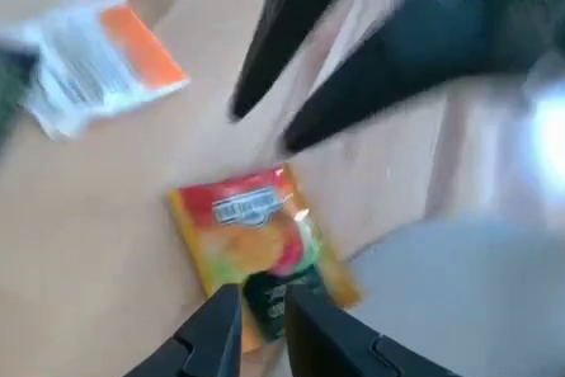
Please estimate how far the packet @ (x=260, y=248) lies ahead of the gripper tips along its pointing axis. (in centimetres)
6.7
